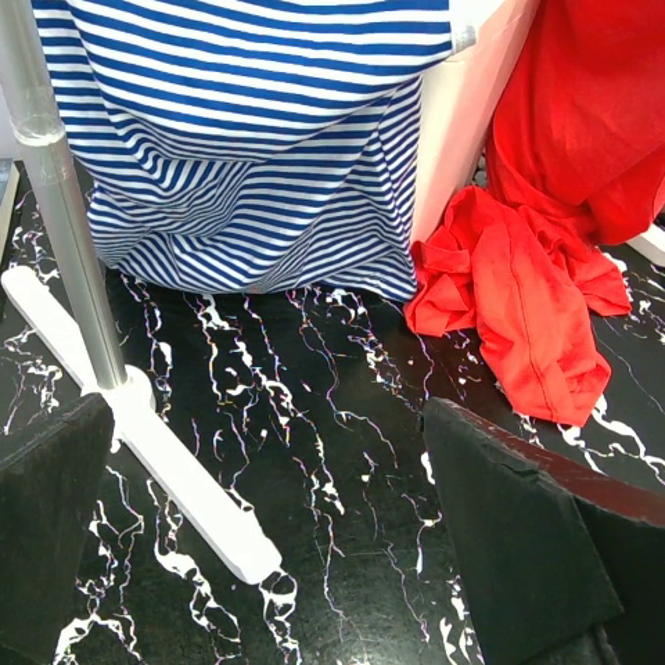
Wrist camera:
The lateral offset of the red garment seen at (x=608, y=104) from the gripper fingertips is 10 inches to the right.
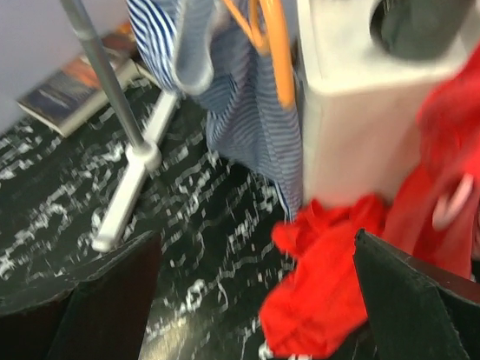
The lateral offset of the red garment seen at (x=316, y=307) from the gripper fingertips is 3 inches to the right.
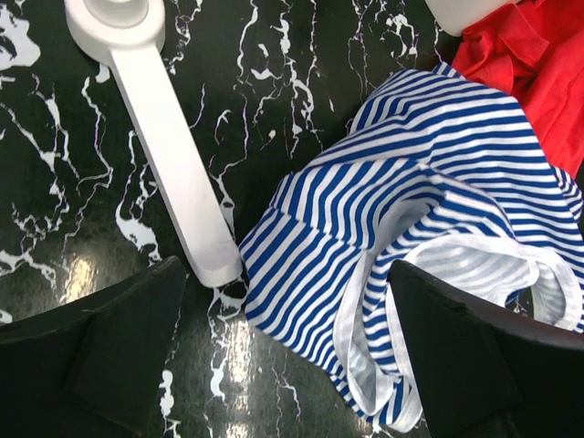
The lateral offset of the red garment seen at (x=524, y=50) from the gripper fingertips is 8 inches to the right.
